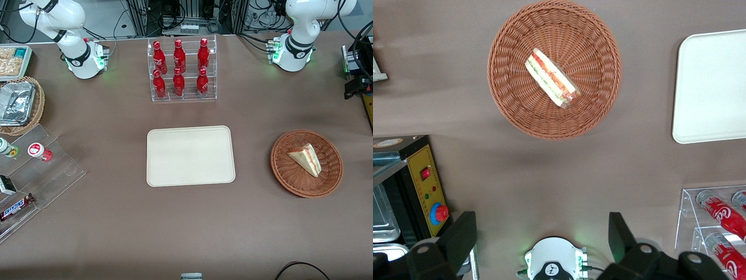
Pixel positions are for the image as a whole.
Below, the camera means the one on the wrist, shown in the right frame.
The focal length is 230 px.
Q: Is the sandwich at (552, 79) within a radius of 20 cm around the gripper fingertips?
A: No.
